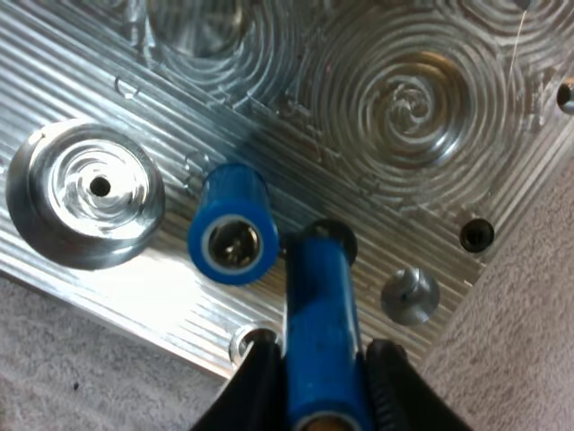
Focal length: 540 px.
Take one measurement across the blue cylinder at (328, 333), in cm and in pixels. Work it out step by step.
Actual size ≈ 1.5 cm
Edge pixels: (285, 335), (359, 333)
Size in pixels = √((359 - 285)² + (335 - 333)²) = 74 px
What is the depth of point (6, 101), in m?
0.138
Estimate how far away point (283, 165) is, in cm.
15.1
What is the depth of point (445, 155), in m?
0.156
